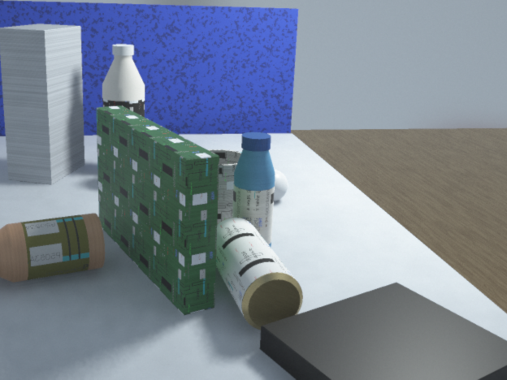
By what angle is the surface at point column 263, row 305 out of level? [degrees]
90 degrees
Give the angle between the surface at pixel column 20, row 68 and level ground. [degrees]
90 degrees
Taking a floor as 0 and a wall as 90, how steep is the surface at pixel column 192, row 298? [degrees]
90 degrees
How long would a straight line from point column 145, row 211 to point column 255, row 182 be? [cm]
11.5 cm
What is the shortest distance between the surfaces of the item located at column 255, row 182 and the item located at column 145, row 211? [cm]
7.1 cm
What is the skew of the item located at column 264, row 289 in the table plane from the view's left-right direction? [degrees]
73 degrees
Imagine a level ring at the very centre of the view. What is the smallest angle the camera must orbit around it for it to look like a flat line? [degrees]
18 degrees
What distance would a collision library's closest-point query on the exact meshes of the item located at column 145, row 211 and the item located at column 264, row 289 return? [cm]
1.1 cm
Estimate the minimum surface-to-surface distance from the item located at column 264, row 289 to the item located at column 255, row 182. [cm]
0.4 cm
